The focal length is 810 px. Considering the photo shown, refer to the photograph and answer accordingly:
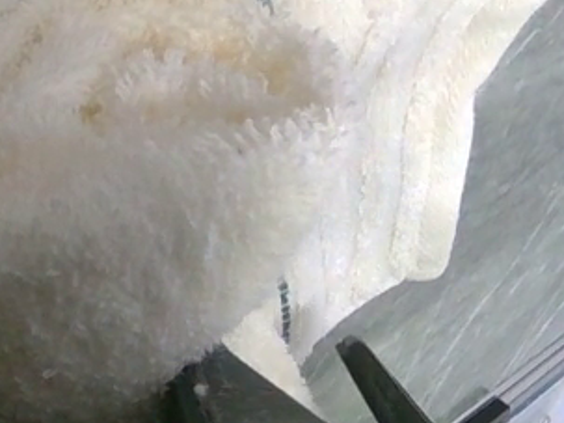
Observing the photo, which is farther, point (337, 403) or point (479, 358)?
point (479, 358)

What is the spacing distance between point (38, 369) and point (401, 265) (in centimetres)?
15.8

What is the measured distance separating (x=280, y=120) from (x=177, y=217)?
19 millimetres

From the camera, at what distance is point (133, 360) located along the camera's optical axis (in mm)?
107

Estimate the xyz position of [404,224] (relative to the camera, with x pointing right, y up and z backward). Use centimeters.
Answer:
(3.2, -0.4, -23.1)

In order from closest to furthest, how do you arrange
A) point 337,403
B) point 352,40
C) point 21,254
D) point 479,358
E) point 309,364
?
point 21,254 → point 352,40 → point 309,364 → point 337,403 → point 479,358

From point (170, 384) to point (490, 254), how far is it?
0.30 m

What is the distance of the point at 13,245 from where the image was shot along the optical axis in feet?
0.31

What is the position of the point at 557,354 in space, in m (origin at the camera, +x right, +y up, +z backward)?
(0.200, -0.107, -0.656)

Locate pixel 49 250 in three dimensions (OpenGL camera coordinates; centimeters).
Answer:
(-2.9, -0.5, -9.6)

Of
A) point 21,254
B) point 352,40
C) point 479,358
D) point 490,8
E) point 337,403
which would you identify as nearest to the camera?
point 21,254

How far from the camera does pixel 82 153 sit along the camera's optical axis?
3.90 inches

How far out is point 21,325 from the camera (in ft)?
0.33

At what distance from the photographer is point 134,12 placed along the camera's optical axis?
4.47 inches

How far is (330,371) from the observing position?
0.32 m

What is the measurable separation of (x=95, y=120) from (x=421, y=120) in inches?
4.71

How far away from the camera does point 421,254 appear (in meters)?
0.25

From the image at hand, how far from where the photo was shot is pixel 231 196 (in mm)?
103

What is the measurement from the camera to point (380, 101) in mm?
188

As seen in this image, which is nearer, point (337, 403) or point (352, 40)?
point (352, 40)

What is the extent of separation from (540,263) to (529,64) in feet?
0.64

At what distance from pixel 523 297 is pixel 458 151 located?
275 mm

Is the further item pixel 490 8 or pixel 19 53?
pixel 490 8
